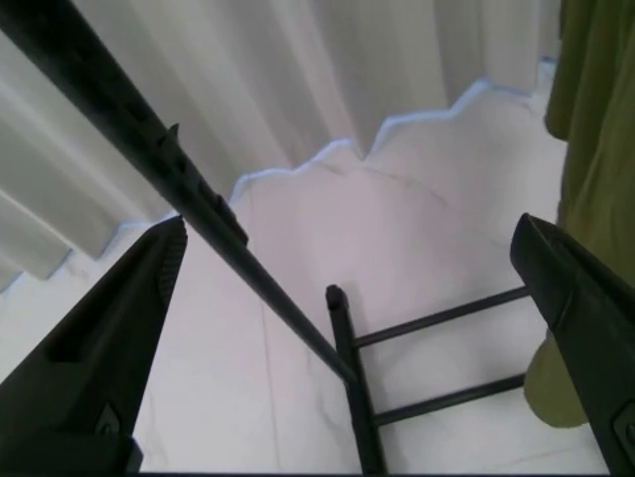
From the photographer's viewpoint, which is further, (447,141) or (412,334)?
(447,141)

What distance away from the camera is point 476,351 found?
747 mm

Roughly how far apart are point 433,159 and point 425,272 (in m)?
0.304

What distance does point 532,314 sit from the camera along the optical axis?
29.36 inches

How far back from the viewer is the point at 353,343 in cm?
81.1

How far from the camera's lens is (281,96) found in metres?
1.001

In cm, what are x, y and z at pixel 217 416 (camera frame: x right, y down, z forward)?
(-19.5, 35.0, 83.9)

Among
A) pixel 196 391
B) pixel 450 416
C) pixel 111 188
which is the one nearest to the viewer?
pixel 450 416

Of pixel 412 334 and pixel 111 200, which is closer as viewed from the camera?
pixel 412 334

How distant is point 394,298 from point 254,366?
316 mm

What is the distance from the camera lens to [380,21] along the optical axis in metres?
0.923

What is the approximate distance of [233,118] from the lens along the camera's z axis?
3.455ft

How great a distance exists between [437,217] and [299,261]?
31.8 centimetres

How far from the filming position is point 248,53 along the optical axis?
0.909 m

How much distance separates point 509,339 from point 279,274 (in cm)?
48.9

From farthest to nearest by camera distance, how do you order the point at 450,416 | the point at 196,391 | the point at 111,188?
the point at 111,188, the point at 196,391, the point at 450,416

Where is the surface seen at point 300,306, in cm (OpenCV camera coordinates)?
(-3.4, 14.4, 91.1)

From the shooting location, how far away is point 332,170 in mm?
1113

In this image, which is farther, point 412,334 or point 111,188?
point 111,188

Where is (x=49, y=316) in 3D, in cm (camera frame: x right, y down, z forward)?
(-72.8, 21.1, 115.6)

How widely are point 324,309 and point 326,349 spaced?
0.867 feet

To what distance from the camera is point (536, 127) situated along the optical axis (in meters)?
0.957

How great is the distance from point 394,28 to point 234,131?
0.448 metres
